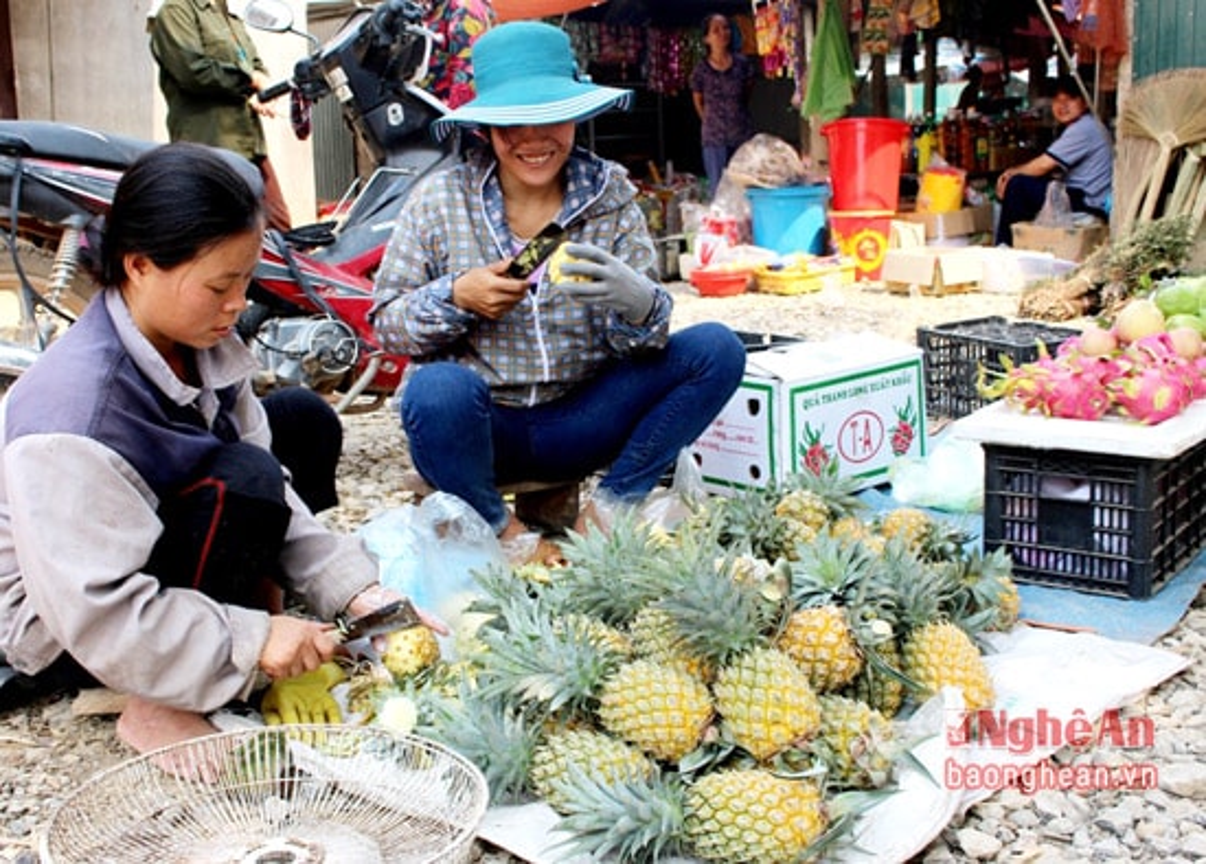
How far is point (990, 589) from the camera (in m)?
2.645
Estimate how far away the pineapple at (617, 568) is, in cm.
235.9
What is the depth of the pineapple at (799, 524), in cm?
281.8
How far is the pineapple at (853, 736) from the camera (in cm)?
200.0
